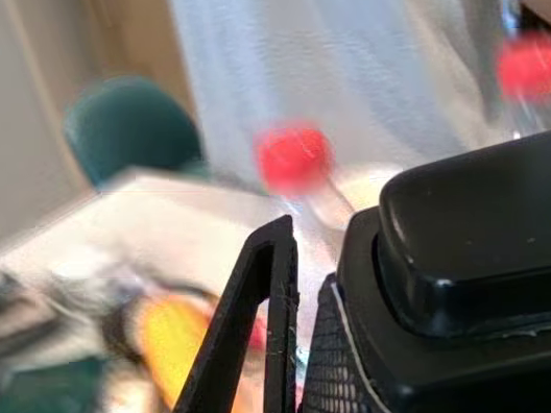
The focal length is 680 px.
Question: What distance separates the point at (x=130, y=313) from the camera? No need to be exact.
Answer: Around 0.53 meters

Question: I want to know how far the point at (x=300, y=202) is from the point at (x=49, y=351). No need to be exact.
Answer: Around 0.34 meters

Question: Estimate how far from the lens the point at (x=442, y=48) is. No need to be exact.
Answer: Around 0.63 meters

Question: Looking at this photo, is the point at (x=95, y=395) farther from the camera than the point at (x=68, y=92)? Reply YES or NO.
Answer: NO

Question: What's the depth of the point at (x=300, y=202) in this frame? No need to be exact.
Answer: Around 0.31 meters

